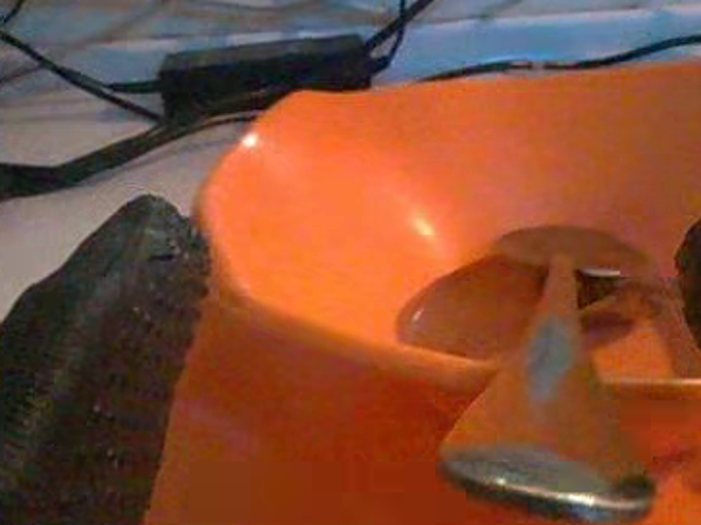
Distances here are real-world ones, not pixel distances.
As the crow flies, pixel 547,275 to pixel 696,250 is 4.9 inches.
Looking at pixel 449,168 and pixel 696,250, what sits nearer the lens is pixel 696,250.
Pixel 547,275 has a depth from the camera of 8.7 inches.
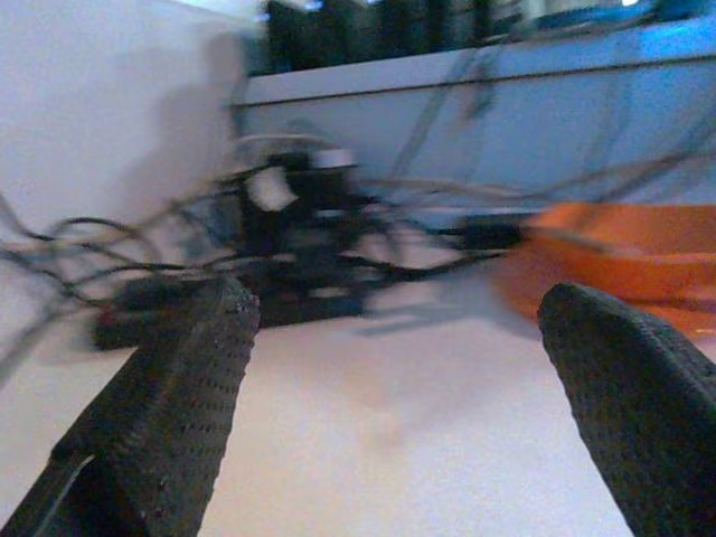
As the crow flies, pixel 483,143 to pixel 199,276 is 15.2 inches.
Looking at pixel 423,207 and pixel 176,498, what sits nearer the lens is pixel 176,498.
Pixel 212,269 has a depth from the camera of 17.7 inches.
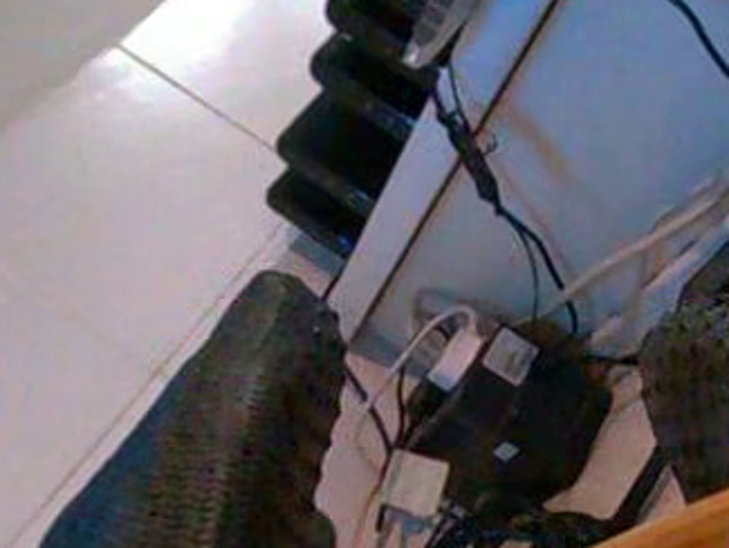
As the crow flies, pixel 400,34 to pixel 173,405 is 22.2 inches.
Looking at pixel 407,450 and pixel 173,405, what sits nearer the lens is pixel 173,405.
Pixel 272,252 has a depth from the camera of 36.6 inches.
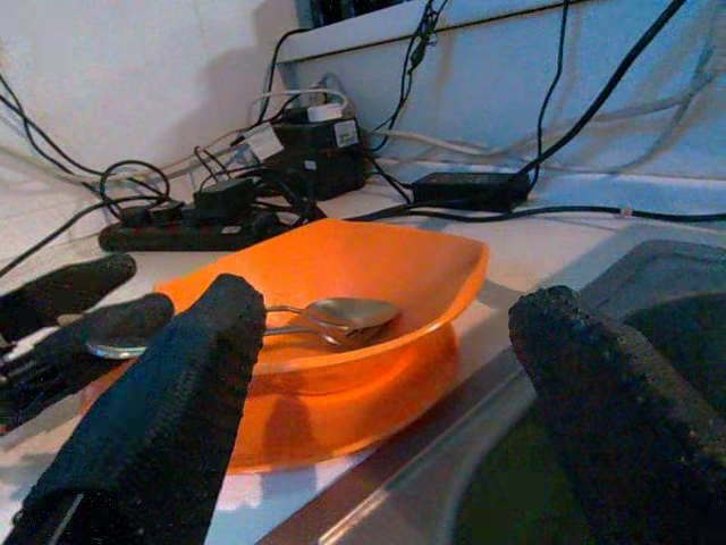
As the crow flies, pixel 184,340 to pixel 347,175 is 24.3 inches.
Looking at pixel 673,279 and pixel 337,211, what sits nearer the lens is pixel 673,279.
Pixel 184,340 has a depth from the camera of 2.9 inches.
